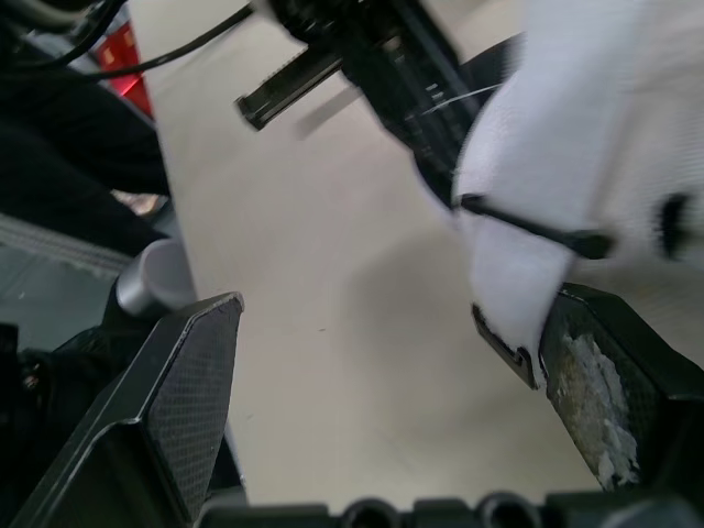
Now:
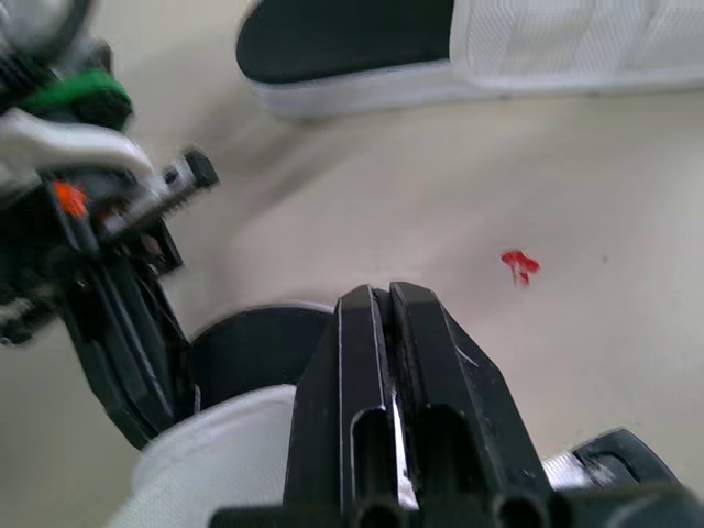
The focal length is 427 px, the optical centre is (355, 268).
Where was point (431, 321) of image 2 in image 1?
on the gripper
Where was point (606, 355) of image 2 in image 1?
out of view
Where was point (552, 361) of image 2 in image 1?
out of view
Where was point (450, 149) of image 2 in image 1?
out of view
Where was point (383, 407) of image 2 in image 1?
on the gripper
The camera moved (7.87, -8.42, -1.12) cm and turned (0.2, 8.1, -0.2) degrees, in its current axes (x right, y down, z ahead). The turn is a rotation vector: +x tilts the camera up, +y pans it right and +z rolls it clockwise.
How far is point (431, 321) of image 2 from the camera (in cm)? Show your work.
Match in image 1: it moves with the camera, so can't triangulate
Estimated depth ≈ 7.6 cm
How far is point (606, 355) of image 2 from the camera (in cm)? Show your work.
Match in image 1: out of view, so can't triangulate
Estimated depth ≈ 12.6 cm
